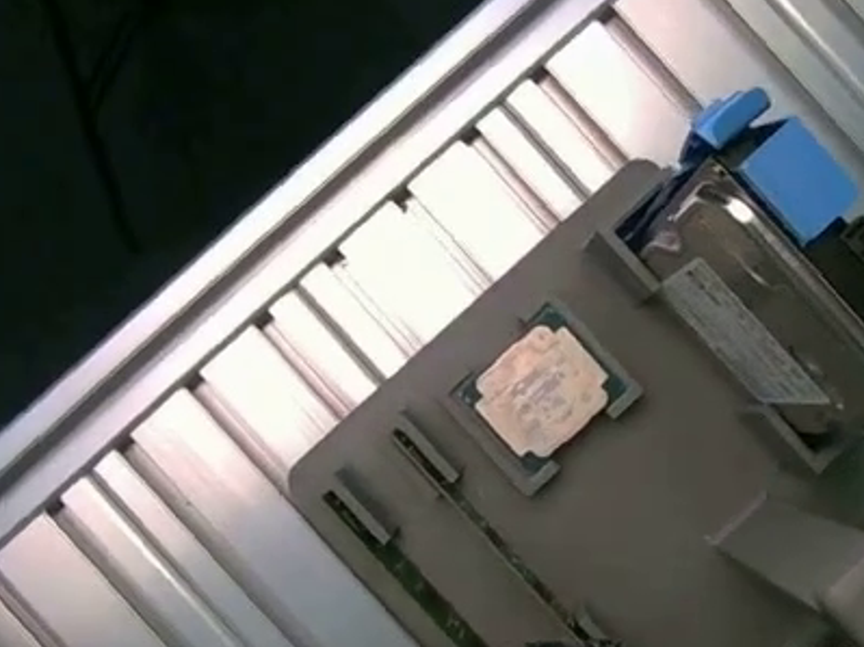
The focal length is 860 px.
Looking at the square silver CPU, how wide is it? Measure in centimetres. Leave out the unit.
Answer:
4.9
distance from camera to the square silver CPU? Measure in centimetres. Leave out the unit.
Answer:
34.5
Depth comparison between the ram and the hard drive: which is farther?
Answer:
ram
